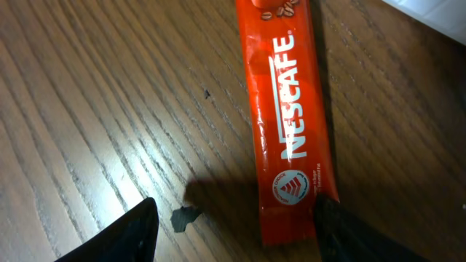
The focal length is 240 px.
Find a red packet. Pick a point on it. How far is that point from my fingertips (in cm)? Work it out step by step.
Where the fingertips would meet: at (230, 216), depth ≈ 9.5 cm
Red packet: at (293, 159), depth ≈ 9.2 cm
Ahead = object depth - fingertip depth = 9.2 - 9.5 = -0.3 cm
Right of the fingertips ≈ 2.5 cm
Down from the fingertips ≈ -2.3 cm
Distance = √(ahead² + right² + down²) = √((-0.3)² + 2.5² + (-2.3)²) = 3.4 cm
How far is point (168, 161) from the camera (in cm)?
11.1
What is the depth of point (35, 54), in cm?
12.3
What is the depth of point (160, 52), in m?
0.111
